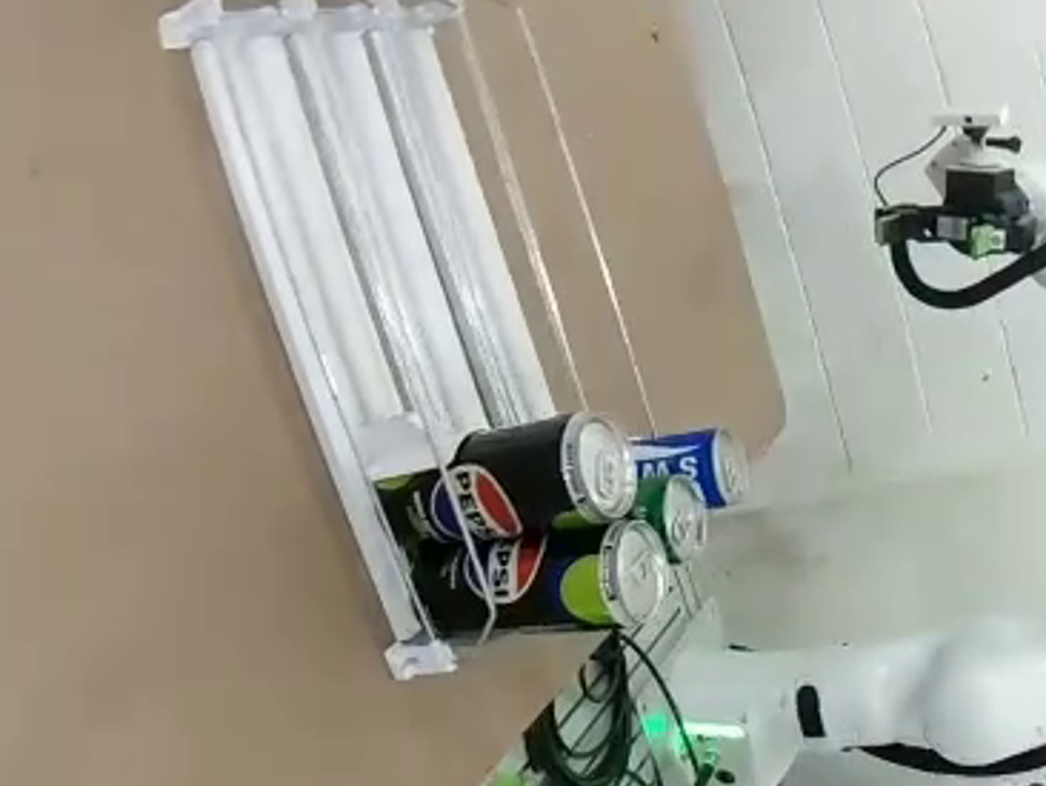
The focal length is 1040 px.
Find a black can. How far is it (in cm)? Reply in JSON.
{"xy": [518, 478], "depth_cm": 49.5}
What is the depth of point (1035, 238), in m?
0.972
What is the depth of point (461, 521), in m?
0.507
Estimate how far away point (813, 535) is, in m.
2.307
